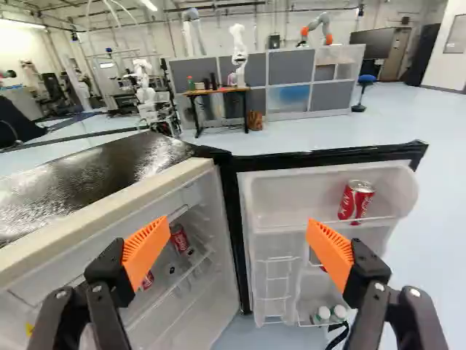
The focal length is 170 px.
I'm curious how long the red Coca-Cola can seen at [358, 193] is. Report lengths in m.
0.094
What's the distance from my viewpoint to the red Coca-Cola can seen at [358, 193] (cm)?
39.1
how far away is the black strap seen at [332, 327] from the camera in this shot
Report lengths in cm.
69.6
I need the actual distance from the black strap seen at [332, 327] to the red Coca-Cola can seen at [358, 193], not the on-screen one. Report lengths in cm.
65.4
